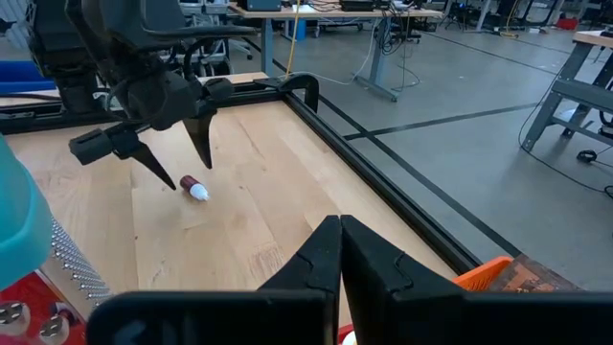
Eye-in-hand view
The spot at (198,243) or the spot at (74,313): which one is farther away from the camera? Answer in a sentence.
Answer: My answer is the spot at (198,243).
What's the depth to the spot at (135,112)? No need to be exact. Answer in a sentence.
Answer: That's 12 inches.
Which one is closer to the lens, the spot at (550,72) or the spot at (204,160), in this image? Answer in a sentence.
Answer: The spot at (204,160) sits closer.
Let me know the depth of the spot at (220,17). No need to be exact. Tell me briefly.
Answer: 77 inches.
